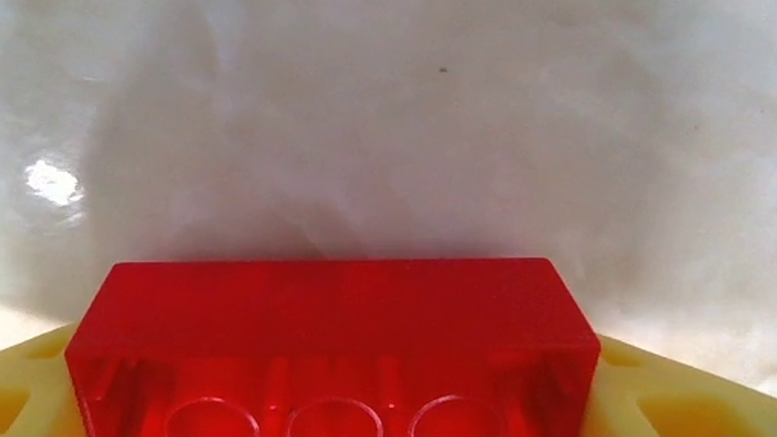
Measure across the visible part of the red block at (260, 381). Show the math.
True size ~ 6.5 cm
Opposite edges: (74, 381), (590, 381)
Size in pixels = 590 - 74 = 516 px
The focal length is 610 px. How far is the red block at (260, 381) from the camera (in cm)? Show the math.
Depth = focal length * true size / size in pixels = 610 * 6.5 / 516 = 7.7 cm
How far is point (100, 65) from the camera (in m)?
0.085
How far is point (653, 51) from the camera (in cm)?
8.4
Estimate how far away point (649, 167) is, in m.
0.091
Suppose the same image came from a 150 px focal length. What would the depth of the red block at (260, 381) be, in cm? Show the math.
Depth = focal length * true size / size in pixels = 150 * 6.5 / 516 = 1.9 cm
